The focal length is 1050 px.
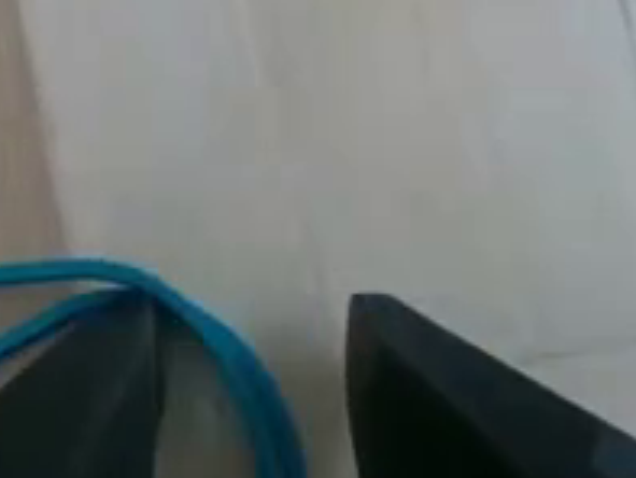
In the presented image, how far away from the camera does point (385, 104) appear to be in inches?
4.84

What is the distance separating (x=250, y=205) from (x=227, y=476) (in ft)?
0.10

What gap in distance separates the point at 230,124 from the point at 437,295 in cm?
3.0

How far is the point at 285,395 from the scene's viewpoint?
112mm

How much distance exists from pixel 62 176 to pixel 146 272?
0.047 feet

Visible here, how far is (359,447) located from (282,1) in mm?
52

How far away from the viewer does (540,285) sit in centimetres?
12.3

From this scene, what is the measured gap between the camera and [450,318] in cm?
11.9

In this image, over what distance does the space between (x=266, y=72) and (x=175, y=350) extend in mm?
34

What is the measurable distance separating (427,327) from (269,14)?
0.04 meters

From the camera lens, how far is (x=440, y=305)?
0.12 m

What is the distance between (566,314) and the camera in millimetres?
123

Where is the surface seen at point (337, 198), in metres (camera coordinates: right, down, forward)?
(0.002, -0.005, 0.119)

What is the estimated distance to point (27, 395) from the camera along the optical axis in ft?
0.26

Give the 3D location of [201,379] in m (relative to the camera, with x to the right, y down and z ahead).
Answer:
(-0.012, 0.015, 0.110)

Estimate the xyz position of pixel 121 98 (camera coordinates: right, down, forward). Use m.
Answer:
(-0.022, -0.016, 0.115)

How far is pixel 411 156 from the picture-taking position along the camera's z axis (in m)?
0.12

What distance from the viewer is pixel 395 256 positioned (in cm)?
11.9
